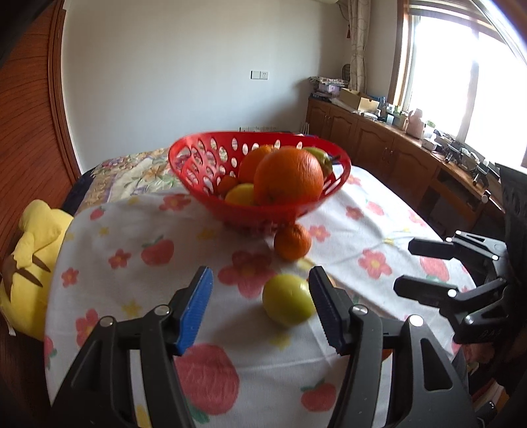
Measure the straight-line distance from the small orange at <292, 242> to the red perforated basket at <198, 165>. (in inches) It's about 7.4 in.
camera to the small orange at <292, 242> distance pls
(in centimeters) Roughly 22.8 cm from the viewpoint.
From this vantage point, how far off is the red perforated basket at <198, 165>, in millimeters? I'd say 300 mm.
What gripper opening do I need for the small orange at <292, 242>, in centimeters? I'd put it at 4.4 cm.
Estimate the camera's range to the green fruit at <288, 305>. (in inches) Looks like 6.4 in.
